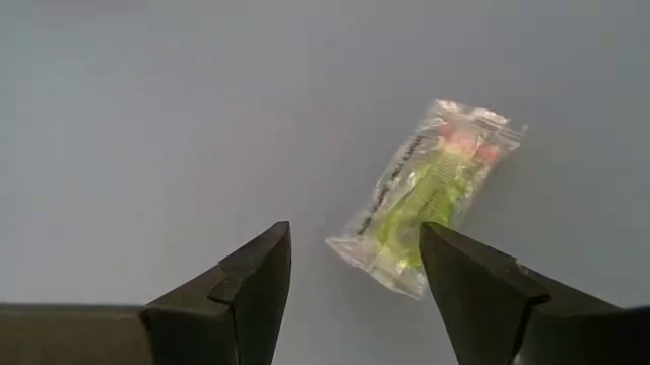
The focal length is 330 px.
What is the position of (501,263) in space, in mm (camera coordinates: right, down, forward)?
(40, 18, 75)

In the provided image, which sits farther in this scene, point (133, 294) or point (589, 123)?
point (133, 294)

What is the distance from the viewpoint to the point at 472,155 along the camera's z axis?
123 mm

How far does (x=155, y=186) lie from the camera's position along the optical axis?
15.5 centimetres

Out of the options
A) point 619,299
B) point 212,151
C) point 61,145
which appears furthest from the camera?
point 61,145

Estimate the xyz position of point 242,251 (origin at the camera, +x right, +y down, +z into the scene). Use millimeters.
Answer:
(-21, 16, 82)

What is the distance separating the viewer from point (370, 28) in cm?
14.1

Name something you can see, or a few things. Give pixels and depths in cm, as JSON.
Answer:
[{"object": "green candy", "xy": [421, 195], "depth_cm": 12.4}]

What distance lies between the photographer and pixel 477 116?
0.414 ft

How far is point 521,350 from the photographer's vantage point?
0.060 m

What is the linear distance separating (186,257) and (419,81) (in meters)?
0.126

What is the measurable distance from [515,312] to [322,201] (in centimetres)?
8.6

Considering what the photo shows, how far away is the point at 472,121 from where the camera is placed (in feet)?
0.413

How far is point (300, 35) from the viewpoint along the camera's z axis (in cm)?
14.8

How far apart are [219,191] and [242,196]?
0.011 m

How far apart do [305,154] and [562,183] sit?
3.85 inches

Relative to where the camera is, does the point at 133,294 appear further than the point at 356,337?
Yes

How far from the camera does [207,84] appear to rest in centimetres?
15.5
